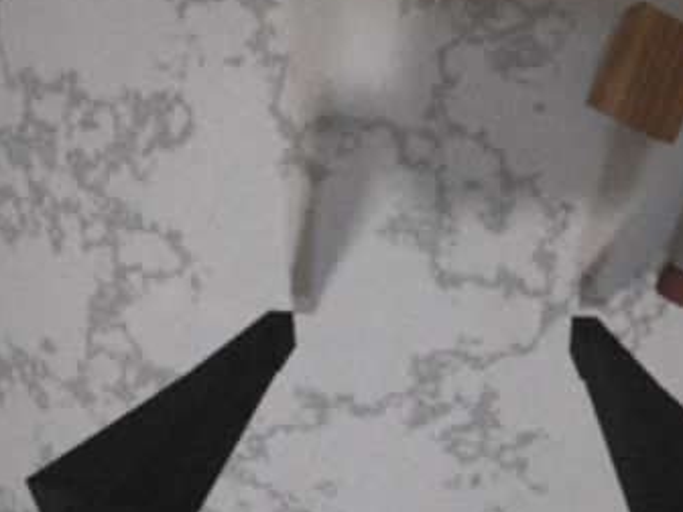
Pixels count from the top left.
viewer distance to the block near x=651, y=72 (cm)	14.2
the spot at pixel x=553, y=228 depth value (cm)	17.9
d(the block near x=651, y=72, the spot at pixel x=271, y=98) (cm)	12.7
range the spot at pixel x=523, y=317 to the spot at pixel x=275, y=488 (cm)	13.5
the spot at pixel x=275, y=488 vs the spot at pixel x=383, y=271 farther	spot at pixel x=275, y=488
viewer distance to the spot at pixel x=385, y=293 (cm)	19.7
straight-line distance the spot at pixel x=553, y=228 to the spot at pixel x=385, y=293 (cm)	6.4
